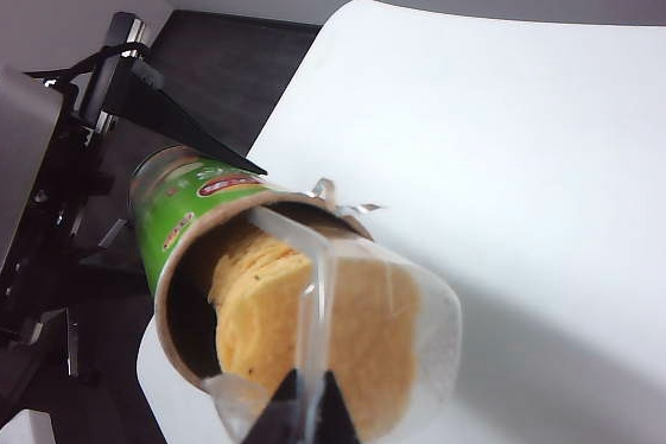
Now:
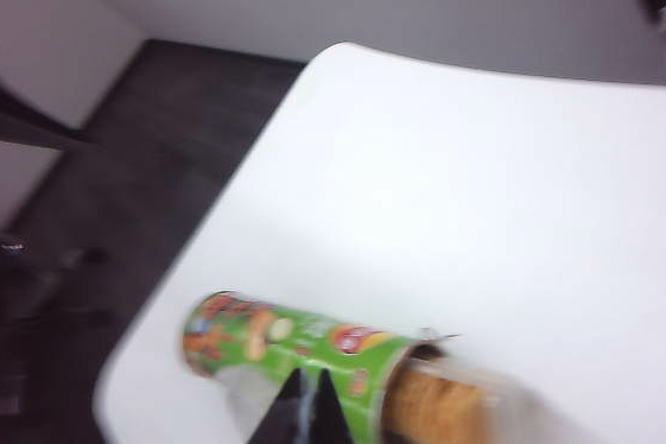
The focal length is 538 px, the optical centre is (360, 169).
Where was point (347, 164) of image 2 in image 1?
[365, 126]
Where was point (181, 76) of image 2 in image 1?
[208, 46]
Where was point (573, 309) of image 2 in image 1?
[602, 271]
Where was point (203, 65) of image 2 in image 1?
[230, 34]
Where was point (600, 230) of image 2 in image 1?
[632, 187]
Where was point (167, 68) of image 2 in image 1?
[195, 38]
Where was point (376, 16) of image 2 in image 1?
out of view
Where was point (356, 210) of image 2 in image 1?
[375, 173]
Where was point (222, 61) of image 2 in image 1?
[248, 29]
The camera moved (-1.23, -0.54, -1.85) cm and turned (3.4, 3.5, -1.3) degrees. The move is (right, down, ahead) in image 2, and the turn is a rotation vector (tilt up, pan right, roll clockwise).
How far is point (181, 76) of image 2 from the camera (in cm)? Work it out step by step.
Same point in image 1: (208, 46)
Lens distortion: small
Without the rotation = (208, 46) rotated by (-3.4, -3.5, 1.3) degrees = (176, 73)
Disparity in x = 176 - 181 = -5 px, too small to triangulate
Depth: about 269.0 cm
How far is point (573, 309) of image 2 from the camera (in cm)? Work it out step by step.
Same point in image 1: (602, 271)
Lens distortion: small
Without the rotation = (602, 271) rotated by (-3.4, -3.5, 1.3) degrees = (564, 307)
Disparity in x = 564 - 573 = -9 px, too small to triangulate
Depth: about 32.0 cm
